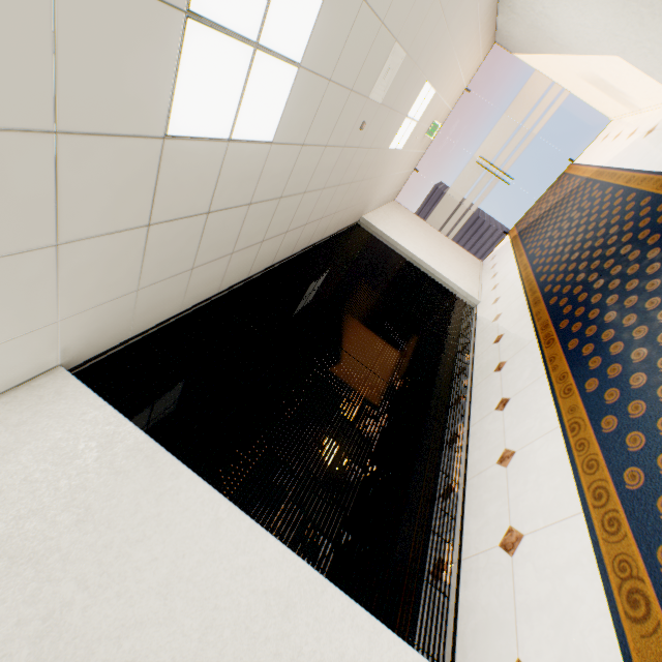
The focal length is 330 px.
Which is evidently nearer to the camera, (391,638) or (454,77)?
(391,638)

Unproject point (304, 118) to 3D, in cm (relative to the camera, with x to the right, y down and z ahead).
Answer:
(-21, -167, 260)

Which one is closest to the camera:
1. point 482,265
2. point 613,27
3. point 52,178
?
point 52,178

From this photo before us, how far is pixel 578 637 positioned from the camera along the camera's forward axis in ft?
5.06

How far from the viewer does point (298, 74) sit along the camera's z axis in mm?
2195

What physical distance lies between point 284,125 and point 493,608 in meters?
3.49

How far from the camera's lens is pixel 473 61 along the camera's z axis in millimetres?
6543

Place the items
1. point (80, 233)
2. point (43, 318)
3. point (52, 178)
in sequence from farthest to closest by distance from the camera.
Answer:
point (43, 318)
point (80, 233)
point (52, 178)

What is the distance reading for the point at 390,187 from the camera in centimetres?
762

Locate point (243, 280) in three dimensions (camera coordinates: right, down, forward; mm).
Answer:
(-967, -555, 3662)

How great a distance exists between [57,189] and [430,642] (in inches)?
126

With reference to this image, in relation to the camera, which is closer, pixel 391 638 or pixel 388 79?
pixel 391 638

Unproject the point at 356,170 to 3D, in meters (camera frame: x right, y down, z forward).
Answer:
(0.35, -2.23, 4.58)

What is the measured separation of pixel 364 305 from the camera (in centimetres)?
471

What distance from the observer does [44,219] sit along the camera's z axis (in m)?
1.38

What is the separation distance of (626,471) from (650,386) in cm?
60

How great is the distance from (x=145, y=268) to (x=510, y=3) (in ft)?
22.1

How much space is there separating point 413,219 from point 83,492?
8793mm

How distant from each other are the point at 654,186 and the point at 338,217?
3.86m

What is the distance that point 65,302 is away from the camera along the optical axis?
69.1 inches

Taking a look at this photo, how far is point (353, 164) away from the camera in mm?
4328

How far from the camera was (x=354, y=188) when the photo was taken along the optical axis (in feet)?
16.7

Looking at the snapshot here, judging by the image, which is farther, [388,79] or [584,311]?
[388,79]
